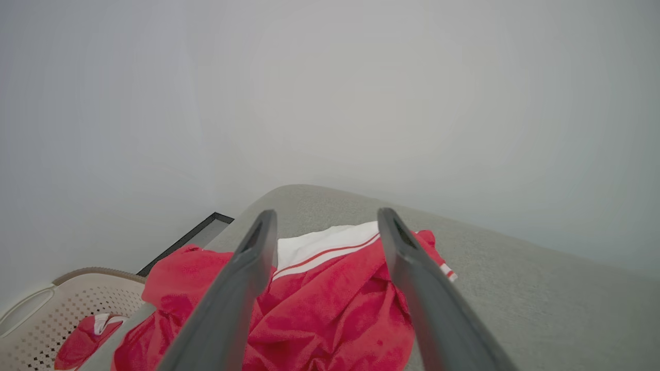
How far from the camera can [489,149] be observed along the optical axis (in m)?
0.486

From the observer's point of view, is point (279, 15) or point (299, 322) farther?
point (279, 15)

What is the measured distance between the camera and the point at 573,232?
501 mm

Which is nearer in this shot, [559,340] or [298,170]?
[559,340]

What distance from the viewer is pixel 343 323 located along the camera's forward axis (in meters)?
0.214

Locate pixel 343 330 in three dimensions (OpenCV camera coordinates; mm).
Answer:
(12, 112, 210)

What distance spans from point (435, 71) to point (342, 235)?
14.28 inches

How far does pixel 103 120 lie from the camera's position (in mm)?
508

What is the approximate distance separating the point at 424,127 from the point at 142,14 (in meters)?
0.637

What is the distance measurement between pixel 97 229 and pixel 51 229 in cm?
9.1

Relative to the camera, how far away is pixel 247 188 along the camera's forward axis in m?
0.813

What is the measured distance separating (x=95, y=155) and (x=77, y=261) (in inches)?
9.59

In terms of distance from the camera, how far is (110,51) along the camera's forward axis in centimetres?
48.1

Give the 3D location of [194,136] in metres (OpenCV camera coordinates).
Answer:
(-0.399, -0.180, 0.739)

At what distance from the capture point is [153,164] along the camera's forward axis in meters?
0.647

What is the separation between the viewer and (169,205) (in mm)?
735

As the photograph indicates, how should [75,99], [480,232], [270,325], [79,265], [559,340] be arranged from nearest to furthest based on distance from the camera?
[270,325] → [559,340] → [480,232] → [75,99] → [79,265]

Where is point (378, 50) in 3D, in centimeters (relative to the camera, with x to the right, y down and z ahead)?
(9.3, -28.1, 47.7)

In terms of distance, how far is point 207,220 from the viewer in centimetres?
90.3

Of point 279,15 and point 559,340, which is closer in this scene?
point 559,340

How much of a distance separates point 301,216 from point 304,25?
1.295 ft

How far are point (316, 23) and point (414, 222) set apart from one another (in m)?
0.431

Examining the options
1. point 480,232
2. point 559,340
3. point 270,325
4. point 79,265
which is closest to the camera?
point 270,325
